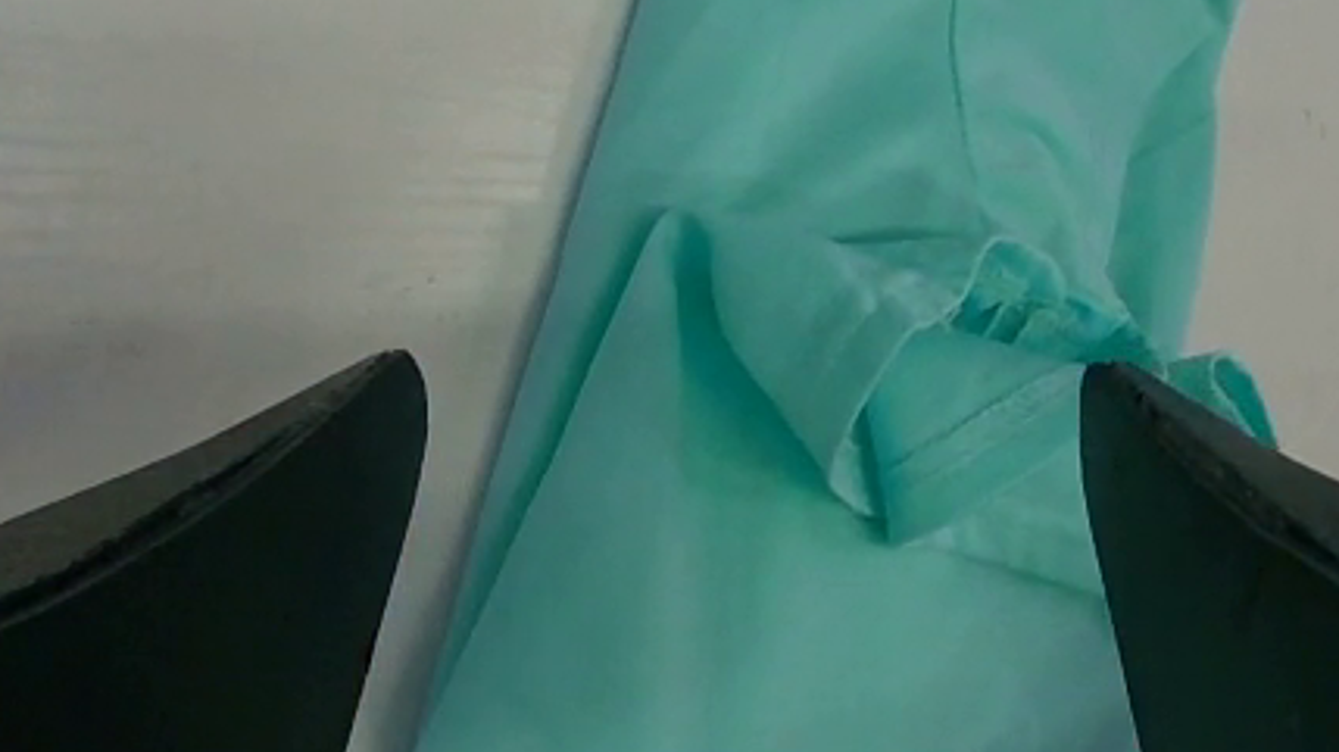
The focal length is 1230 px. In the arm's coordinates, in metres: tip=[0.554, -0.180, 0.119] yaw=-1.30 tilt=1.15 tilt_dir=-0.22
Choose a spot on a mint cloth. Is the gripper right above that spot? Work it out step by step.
Mint cloth: at (778, 622)
Spot straight below the gripper: (371, 351)
Offset right in the image ≈ 0.080 m
Offset up in the image ≈ -0.057 m
Image right, in the arm's axes = (cos(yaw), sin(yaw)) = (cos(-1.30), sin(-1.30)) = (0.267, -0.964)
Image up, in the arm's axes = (-sin(yaw), cos(yaw)) = (0.964, 0.267)
Move = offset right × image right + offset up × image up = 0.080 × (0.267, -0.964) + (-0.057) × (0.964, 0.267) = (-0.034, -0.092) m
New position = tip + move = (0.554, -0.180) + (-0.034, -0.092) = (0.520, -0.272) m
Distance to move = √((-0.034)² + (-0.092)²) = 0.098 m
Lined up (within 0.02 m)? 0.098 ≥ 0.02, so no
